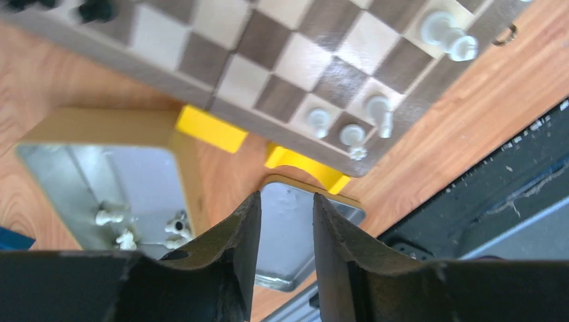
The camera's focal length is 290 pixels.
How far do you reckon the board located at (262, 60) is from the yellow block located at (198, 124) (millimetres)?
I get 71 mm.
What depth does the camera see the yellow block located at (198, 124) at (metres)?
Approximately 0.221 m.
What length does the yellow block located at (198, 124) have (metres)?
It measures roughly 0.051 m.
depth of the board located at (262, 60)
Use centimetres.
Looks like 19.0 cm.
